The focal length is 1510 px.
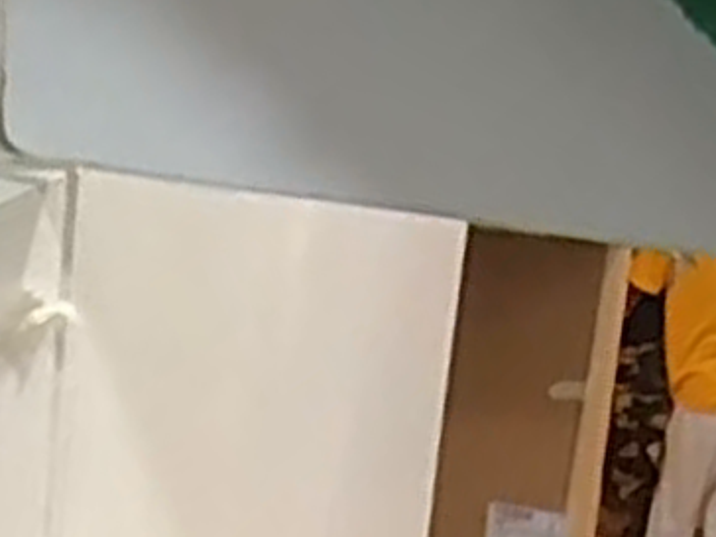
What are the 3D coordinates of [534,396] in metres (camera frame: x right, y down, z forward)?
(0.256, 0.185, 2.187)

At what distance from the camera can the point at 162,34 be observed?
0.424m

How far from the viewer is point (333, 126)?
42.5cm

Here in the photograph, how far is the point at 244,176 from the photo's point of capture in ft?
1.413

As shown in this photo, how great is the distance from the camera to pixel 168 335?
0.580 metres

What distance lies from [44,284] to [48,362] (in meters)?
0.032

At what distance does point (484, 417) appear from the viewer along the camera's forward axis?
2184 mm

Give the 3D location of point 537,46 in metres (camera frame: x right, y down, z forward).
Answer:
(0.048, -0.060, 0.399)

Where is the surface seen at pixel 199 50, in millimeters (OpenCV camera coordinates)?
(-44, -61, 424)

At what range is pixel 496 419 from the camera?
2189 millimetres

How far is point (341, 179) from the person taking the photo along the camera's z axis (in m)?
0.428

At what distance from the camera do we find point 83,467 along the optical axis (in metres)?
0.533

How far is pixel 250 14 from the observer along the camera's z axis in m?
0.421

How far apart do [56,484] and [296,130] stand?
0.160m
